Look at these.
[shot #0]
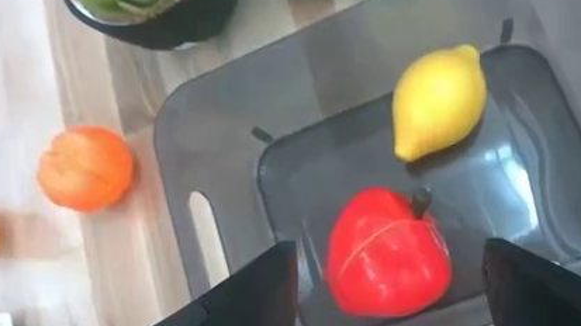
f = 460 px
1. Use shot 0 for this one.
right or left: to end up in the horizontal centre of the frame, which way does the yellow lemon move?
Left
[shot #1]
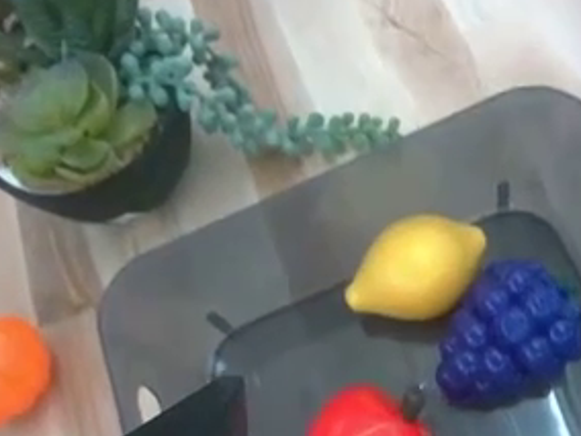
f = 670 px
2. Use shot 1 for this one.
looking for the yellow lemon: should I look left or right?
Right
